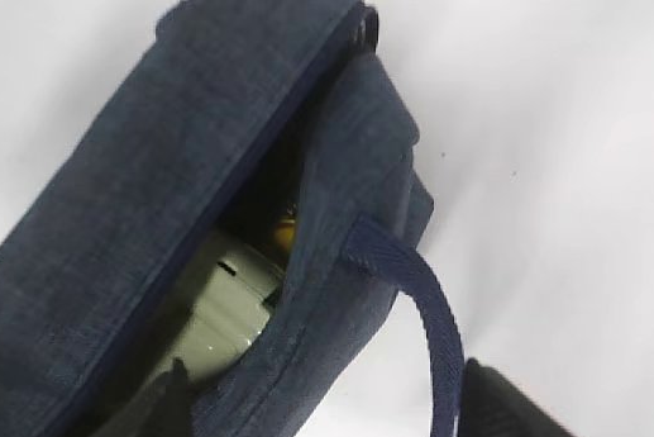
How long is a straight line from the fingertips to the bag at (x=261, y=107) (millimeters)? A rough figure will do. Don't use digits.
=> One hundred fifty-one millimetres.
